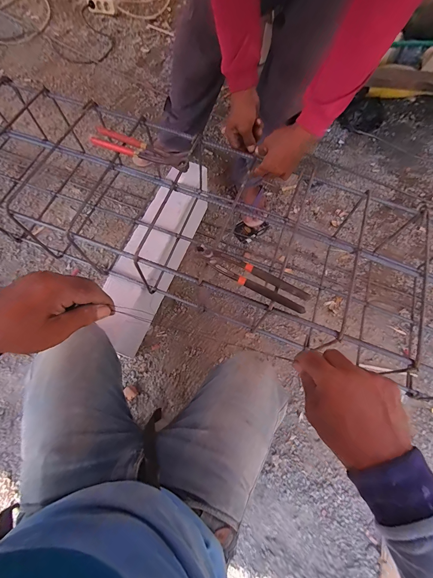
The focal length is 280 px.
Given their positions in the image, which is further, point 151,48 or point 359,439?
point 151,48

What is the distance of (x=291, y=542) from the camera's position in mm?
688

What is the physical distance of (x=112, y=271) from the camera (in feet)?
2.36

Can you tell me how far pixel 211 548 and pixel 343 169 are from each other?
1.18 meters

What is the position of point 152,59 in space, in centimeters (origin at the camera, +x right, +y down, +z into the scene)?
(-29.9, -107.3, 131.0)

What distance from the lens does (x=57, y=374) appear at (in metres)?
0.50

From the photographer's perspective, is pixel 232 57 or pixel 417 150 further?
pixel 417 150

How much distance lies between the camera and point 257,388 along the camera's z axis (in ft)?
1.83

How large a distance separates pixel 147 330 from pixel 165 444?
0.41 metres

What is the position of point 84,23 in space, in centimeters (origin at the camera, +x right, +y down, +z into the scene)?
(-66.7, -133.9, 141.5)

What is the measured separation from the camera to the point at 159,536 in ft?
1.02

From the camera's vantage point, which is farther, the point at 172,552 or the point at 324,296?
the point at 324,296

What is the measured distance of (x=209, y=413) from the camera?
538 millimetres

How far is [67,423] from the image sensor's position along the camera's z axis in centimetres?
47.4

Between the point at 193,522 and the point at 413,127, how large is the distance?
4.824ft

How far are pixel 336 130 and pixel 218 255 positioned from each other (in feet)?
3.24

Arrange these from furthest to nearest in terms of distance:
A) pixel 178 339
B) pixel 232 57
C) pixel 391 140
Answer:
1. pixel 391 140
2. pixel 178 339
3. pixel 232 57

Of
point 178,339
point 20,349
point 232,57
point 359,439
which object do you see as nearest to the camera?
point 359,439

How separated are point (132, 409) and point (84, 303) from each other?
0.59 m

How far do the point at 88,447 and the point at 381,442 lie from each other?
44.2 centimetres

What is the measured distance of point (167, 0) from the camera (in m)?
1.51

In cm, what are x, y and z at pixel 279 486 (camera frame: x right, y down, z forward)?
(16.2, 50.8, 72.1)

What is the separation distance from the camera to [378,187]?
1045mm
